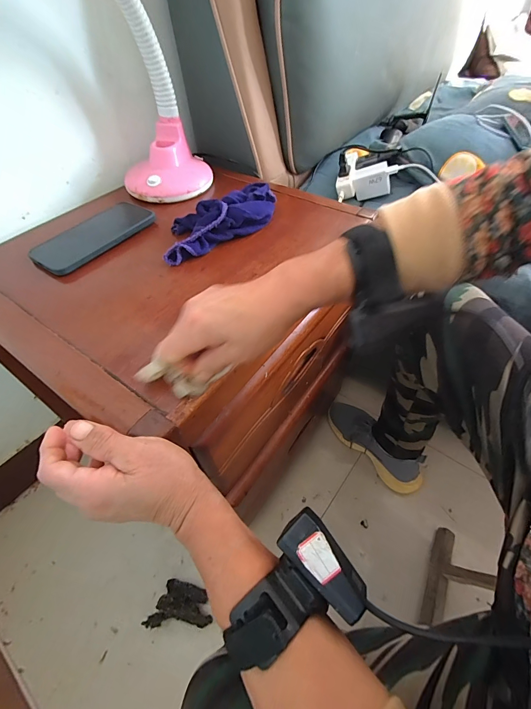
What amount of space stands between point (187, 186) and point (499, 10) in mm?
1408

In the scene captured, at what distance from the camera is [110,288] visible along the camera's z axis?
393 millimetres

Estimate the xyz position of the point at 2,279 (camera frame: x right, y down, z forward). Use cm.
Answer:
(-33.5, -9.6, 41.1)

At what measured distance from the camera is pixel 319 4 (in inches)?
18.91

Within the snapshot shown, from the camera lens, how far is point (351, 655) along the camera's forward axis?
20.9 centimetres

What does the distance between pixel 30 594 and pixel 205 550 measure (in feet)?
2.118

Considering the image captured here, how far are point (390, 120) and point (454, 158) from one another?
0.352m

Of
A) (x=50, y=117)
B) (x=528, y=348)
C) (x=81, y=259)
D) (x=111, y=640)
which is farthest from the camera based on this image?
(x=111, y=640)

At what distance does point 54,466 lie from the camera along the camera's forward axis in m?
0.236

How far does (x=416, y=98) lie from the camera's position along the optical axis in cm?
89.9

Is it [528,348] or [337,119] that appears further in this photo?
[337,119]

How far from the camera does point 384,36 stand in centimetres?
62.7

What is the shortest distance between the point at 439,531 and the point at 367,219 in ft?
1.973

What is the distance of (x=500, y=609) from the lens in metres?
0.277

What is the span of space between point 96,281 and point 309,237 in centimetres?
28.5

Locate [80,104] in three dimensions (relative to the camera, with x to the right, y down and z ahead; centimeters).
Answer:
(-28.4, -38.3, 49.6)

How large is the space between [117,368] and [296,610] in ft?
0.816

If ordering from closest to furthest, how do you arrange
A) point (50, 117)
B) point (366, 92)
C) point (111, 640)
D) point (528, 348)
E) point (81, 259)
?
1. point (528, 348)
2. point (81, 259)
3. point (50, 117)
4. point (111, 640)
5. point (366, 92)

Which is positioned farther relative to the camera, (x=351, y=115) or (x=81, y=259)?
(x=351, y=115)

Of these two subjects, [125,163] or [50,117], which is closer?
[50,117]

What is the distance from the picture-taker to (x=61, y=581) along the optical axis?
2.054 feet

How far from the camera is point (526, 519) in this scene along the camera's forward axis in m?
0.307

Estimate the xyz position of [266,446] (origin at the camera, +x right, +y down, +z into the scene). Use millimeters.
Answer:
(1, 143, 503)
